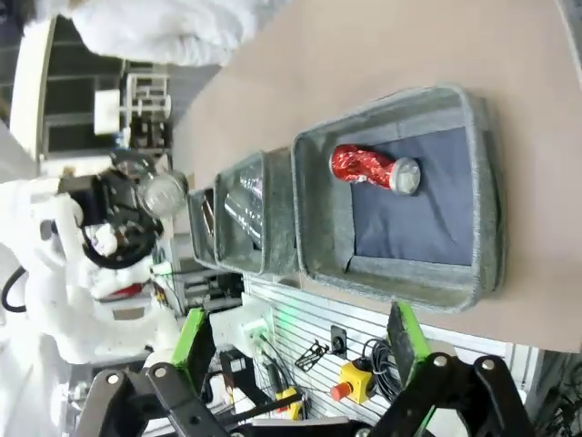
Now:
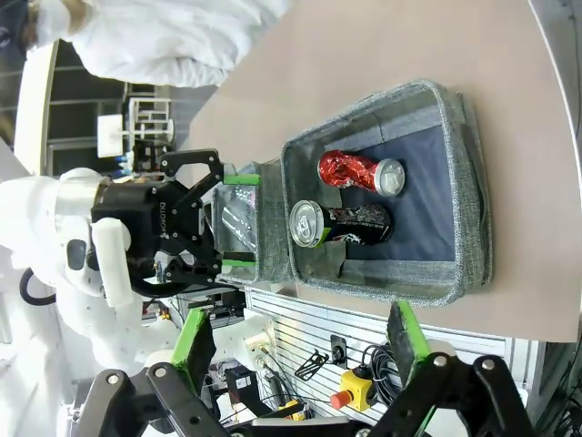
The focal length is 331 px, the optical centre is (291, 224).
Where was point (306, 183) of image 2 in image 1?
[316, 176]
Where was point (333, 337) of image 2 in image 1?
[333, 327]
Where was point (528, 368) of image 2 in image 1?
[528, 368]
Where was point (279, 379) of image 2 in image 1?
[277, 366]
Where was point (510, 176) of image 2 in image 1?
[529, 186]
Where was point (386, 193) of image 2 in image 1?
[401, 192]
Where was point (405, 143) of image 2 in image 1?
[422, 142]
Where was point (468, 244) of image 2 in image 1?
[484, 253]
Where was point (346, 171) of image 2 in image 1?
[360, 167]
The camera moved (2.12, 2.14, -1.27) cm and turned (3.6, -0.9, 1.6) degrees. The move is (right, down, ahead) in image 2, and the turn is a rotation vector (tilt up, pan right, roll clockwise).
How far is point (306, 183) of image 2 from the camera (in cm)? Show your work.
In image 1: (316, 176)
Lens distortion: small
With the camera's turn undone = (316, 176) rotated by (-3.6, 0.9, -1.6) degrees = (320, 196)
Disparity in x = 320 - 306 = 14 px
Pixels from centre = 320 - 291 = 29 px
Depth = (focal length * move right - pixels from centre * move ahead) / disparity = (331 * 2.12 - 29 * (-1.27)) / 14 = (701.72 - (-36.83)) / 14 = 738.55 / 14 = 52.8 cm
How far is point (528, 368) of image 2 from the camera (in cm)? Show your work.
In image 1: (528, 368)
Lens distortion: too large to triangulate
Depth by eye: about 37.3 cm
